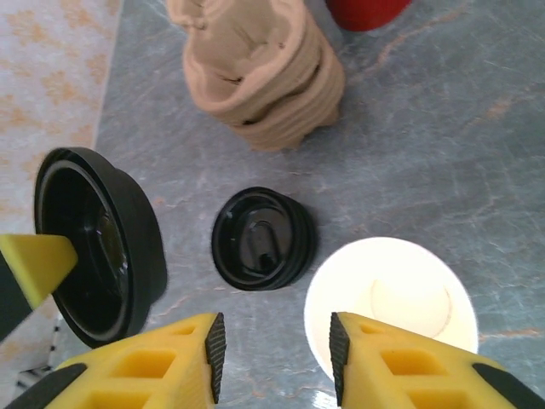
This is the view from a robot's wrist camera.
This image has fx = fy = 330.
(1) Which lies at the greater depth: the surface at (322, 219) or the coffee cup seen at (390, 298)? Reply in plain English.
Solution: The surface at (322, 219), I'd say.
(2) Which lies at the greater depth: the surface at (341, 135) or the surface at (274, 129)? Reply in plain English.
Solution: The surface at (341, 135), I'd say.
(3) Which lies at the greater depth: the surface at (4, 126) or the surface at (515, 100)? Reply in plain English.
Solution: The surface at (4, 126), I'd say.
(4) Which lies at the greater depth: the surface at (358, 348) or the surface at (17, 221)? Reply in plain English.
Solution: The surface at (17, 221), I'd say.
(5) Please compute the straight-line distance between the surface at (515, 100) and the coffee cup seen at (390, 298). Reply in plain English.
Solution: Roughly 0.186 m in a straight line.
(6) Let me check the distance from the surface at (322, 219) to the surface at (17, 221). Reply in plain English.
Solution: The distance is about 0.492 m.
